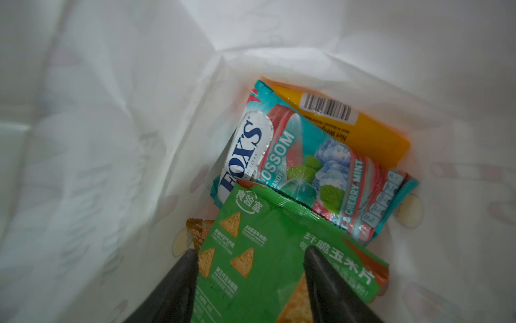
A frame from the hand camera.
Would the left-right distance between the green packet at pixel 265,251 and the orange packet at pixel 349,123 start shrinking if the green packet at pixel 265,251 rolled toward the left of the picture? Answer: no
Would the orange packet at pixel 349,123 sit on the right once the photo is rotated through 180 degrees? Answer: no
